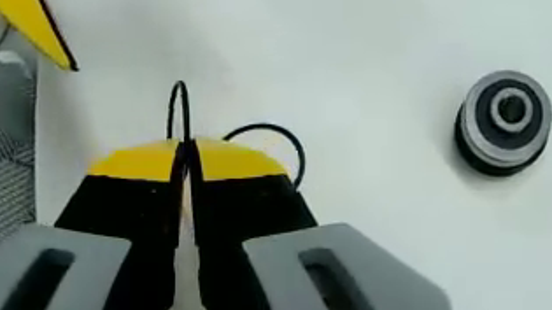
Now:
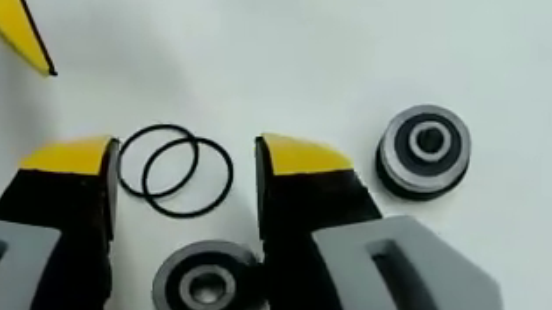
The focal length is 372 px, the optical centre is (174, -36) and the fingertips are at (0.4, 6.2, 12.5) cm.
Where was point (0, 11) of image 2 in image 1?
[17, 8]
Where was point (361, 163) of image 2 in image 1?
[435, 140]
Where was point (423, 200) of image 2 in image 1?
[505, 175]
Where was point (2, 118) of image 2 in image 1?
[47, 118]
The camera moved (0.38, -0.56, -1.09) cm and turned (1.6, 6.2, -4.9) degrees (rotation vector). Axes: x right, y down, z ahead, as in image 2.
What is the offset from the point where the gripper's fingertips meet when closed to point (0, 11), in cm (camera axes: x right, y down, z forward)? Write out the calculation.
Match in image 1: (17, 8)
Lens distortion: too large to triangulate
Estimated depth ≈ 14.1 cm
Right of the camera ≈ -7.2 cm
Down from the camera ≈ 1.9 cm
From the fingertips = (right, down, depth) - fingertips = (-7.2, 1.9, 14.1) - (0.4, 6.2, 12.5) = (-7.6, -4.3, 1.6) cm
Between the fingers? no
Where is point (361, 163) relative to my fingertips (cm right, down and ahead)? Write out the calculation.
Match in image 1: (435, 140)
Lens distortion: too large to triangulate
Estimated depth ≈ 13.3 cm
Right of the camera ≈ 8.3 cm
Down from the camera ≈ 8.9 cm
From the fingertips = (right, down, depth) - fingertips = (8.3, 8.9, 13.3) - (0.4, 6.2, 12.5) = (7.9, 2.7, 0.8) cm
Between the fingers? no
